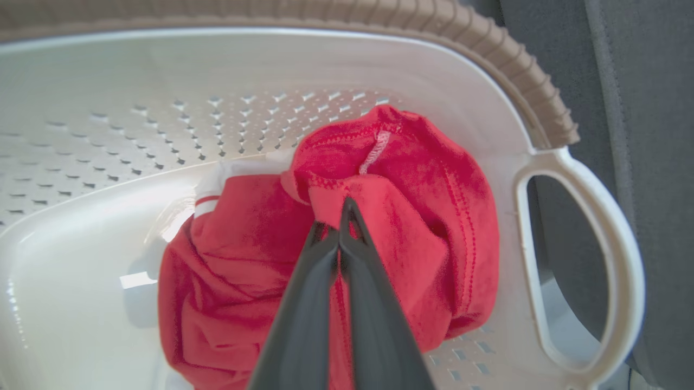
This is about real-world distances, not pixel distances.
Measured point to point, point [51, 247] and point [150, 184] are 7.6 cm apart.
From where the picture was taken, point [571, 372] is about 11.9 cm away.
Of point [514, 118] and point [150, 184], the one nearer the lens is point [514, 118].
